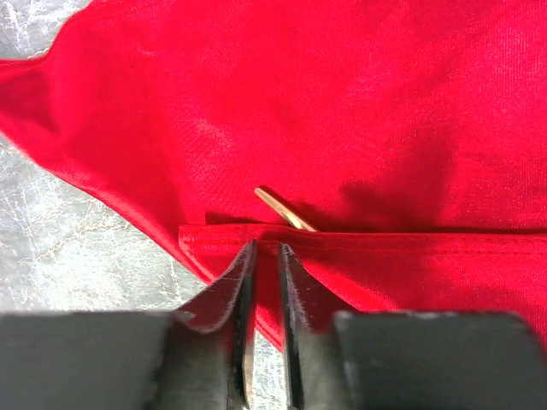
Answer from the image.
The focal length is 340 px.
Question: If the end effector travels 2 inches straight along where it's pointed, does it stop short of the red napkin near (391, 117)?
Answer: nope

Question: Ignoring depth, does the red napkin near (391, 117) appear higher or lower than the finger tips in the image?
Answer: higher

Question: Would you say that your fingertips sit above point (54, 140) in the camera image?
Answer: nope

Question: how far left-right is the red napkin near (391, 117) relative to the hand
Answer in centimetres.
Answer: right: 4.6 centimetres

